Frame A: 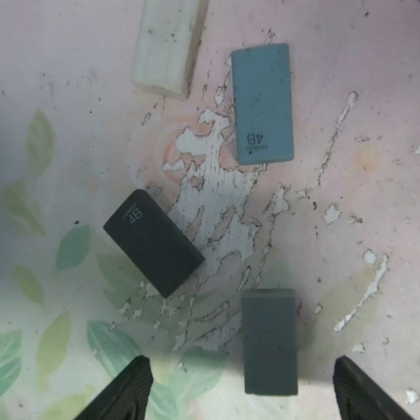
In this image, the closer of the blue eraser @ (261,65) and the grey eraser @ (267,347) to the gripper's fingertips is the grey eraser.
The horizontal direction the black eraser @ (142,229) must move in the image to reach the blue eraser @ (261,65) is right.
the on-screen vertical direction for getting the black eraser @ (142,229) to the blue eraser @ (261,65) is up
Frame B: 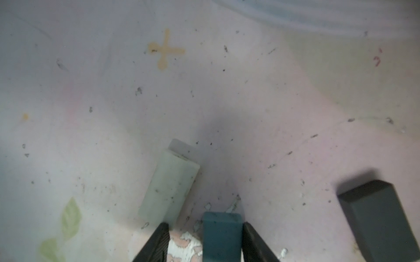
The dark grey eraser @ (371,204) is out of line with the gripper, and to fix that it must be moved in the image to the left.
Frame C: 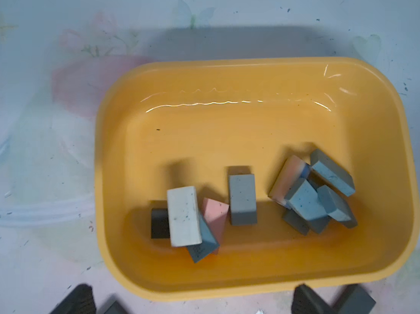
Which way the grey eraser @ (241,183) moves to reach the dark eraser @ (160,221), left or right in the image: left.
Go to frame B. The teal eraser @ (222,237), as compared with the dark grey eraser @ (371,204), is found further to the left in the image.
